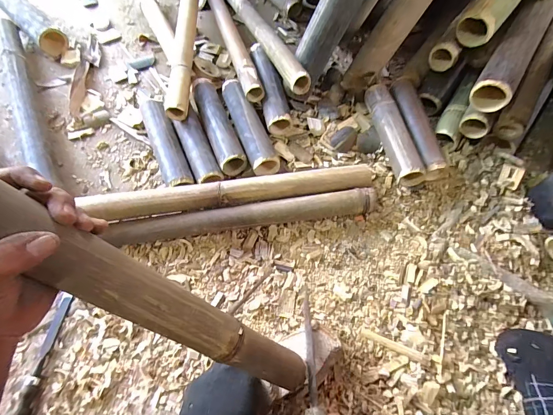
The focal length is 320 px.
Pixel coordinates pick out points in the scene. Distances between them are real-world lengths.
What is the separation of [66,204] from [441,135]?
2.320ft

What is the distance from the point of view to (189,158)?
664mm

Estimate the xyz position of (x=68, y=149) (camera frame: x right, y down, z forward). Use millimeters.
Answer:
(-475, -132, 722)

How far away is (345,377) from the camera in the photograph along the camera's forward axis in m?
0.53

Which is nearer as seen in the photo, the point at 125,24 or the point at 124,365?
the point at 124,365

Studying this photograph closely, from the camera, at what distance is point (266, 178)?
621mm

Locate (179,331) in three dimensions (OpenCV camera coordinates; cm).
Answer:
(-10.2, 13.0, 33.2)

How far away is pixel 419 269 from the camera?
0.61 metres

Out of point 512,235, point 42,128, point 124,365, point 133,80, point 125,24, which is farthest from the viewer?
point 125,24

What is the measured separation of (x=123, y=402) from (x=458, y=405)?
21.25 inches

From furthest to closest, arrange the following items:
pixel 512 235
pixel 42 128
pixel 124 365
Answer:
pixel 42 128, pixel 512 235, pixel 124 365

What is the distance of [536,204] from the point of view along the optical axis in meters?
0.66

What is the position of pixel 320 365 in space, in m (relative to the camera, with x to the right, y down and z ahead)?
(0.069, 0.247, 0.495)

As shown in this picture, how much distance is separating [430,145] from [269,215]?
0.38 m

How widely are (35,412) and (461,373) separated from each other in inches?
27.25

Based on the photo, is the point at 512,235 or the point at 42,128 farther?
the point at 42,128

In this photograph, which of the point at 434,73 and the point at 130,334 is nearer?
the point at 130,334

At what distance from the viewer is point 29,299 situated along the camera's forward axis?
279 mm

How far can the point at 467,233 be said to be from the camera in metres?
0.64

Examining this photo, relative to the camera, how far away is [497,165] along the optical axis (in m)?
0.70

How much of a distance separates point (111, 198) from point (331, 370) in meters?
0.49

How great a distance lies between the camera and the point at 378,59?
29.48 inches

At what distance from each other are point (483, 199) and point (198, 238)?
59.7cm
